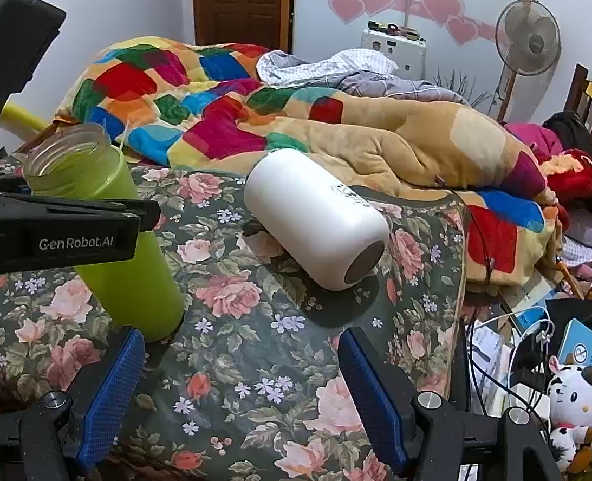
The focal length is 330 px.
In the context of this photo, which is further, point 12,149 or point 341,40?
point 341,40

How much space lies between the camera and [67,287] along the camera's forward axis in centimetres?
28.6

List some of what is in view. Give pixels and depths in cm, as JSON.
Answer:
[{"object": "white cup", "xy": [316, 219], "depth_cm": 27.7}, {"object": "green cup", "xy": [135, 270], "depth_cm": 19.9}, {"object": "floral cloth", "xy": [248, 368], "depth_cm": 25.6}]

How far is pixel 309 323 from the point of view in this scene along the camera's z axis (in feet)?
0.95

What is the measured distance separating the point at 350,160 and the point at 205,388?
531 millimetres

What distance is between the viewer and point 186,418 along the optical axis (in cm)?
21.9

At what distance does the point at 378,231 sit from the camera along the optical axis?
0.27 meters

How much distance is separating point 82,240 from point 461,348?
458 mm

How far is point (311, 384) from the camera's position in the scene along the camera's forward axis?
0.824 ft

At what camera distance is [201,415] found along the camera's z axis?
0.732ft

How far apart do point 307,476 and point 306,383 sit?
0.252ft

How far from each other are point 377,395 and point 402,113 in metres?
0.69

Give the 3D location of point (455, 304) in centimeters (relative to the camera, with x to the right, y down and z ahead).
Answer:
(20.7, 7.8, 39.0)

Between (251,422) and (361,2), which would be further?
(361,2)

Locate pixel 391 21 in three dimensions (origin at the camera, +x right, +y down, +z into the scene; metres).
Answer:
(0.645, -1.324, 1.688)

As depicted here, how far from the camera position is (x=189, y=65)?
0.91 m

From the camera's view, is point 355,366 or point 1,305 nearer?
point 355,366

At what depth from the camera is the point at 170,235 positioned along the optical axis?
348 mm
